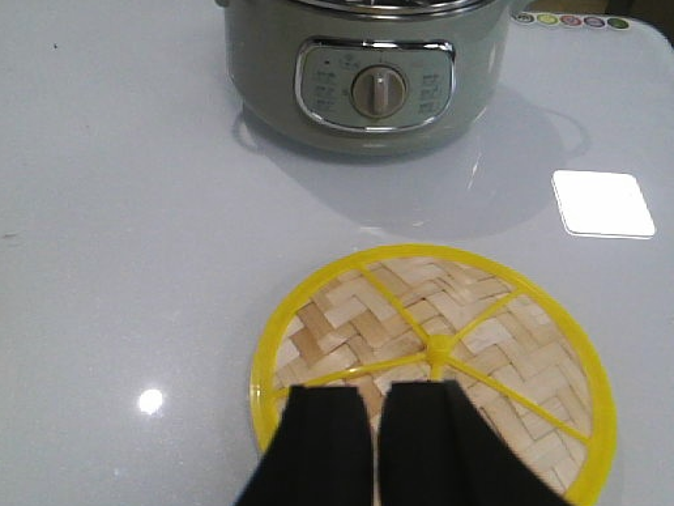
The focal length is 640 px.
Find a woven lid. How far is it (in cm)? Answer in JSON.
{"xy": [410, 311], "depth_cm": 40.2}
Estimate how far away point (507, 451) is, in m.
0.093
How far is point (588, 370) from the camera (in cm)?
40.0
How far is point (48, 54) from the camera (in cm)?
62.9
